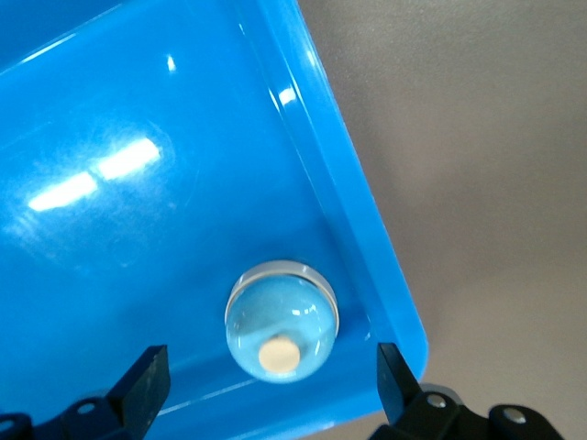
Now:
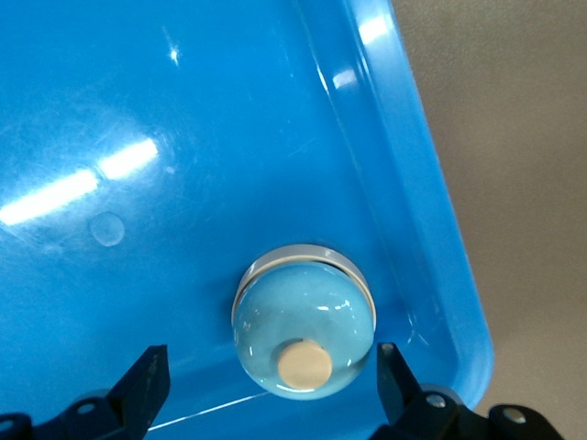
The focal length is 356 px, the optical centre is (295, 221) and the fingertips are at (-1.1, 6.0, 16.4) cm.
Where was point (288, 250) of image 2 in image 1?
[268, 265]
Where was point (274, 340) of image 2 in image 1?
[256, 336]
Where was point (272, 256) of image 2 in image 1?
[256, 270]
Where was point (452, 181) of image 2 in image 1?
[384, 202]
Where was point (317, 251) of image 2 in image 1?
[291, 266]
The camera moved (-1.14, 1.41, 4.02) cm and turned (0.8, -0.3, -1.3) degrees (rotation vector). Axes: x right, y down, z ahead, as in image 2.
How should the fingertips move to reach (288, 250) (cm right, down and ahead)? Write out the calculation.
Match in image 1: (268, 265)
Lens distortion: small
With the camera's turn undone = (268, 265) rotated by (-0.8, 0.3, 1.3) degrees = (269, 269)
Parallax in x = 269 - 288 = -19 px
Pixels from centre = 269 - 295 = -26 px
Depth = (focal length * move right - pixels from centre * move ahead) / parallax = (356 * (-1.14) - (-26) * 4.02) / (-19) = (-405.84 - (-104.52)) / (-19) = -301.32 / (-19) = 15.9 cm
Right of the camera = (x - centre x) * depth / focal length = (288 - 295) * 15.9 / 356 = -0.3 cm
Down from the camera = (y - centre y) * depth / focal length = (250 - 221) * 15.9 / 356 = 1.3 cm
Offset = (right, down, depth) - fingertips = (-0.3, 1.3, 15.9) - (-1.1, 6.0, 16.4) = (0.8, -4.7, -0.5) cm
Between the fingers? no
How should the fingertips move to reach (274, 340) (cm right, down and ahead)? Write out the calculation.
Match in image 1: (256, 336)
Lens distortion: small
With the camera's turn undone = (256, 336) rotated by (-0.8, 0.3, 1.3) degrees = (255, 341)
Parallax in x = 255 - 274 = -19 px
Pixels from centre = 255 - 295 = -40 px
Depth = (focal length * move right - pixels from centre * move ahead) / parallax = (356 * (-1.14) - (-40) * 4.02) / (-19) = (-405.84 - (-160.8)) / (-19) = -245.04 / (-19) = 12.9 cm
Right of the camera = (x - centre x) * depth / focal length = (274 - 295) * 12.9 / 356 = -0.8 cm
Down from the camera = (y - centre y) * depth / focal length = (340 - 221) * 12.9 / 356 = 4.3 cm
Offset = (right, down, depth) - fingertips = (-0.8, 4.3, 12.9) - (-1.1, 6.0, 16.4) = (0.3, -1.7, -3.5) cm
Between the fingers? no
